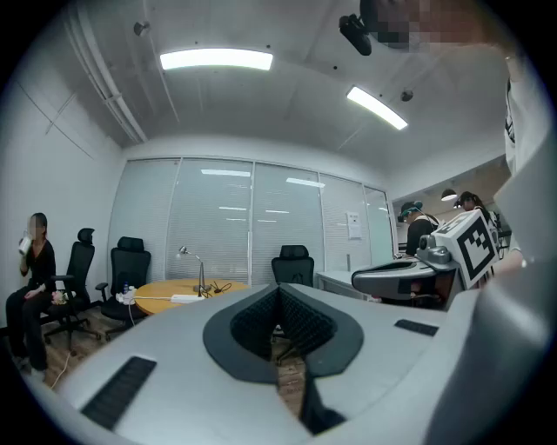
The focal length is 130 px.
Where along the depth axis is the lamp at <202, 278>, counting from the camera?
approx. 39.3 inches

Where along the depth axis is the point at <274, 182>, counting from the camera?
approx. 75.8 inches

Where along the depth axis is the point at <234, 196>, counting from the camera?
approx. 68.1 inches

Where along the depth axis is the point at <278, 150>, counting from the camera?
approx. 82.0 inches

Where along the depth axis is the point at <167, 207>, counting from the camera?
approx. 57.4 inches

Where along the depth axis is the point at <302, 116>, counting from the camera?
approx. 93.2 inches

